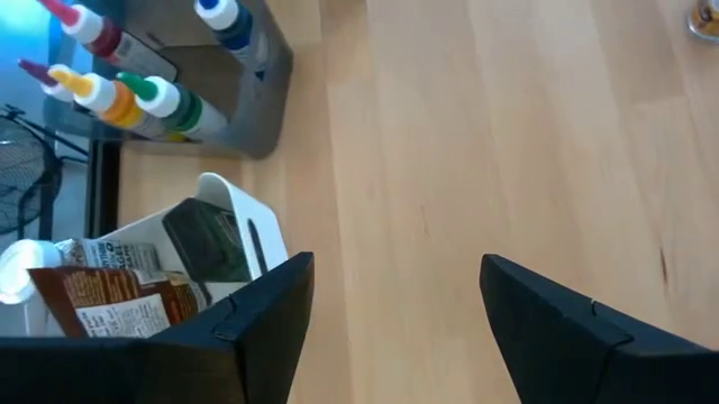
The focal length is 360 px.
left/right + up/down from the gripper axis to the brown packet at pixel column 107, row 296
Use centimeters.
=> Left: 19.5 centimeters, down: 9.5 centimeters
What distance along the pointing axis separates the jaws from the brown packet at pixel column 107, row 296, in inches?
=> 4.9 inches
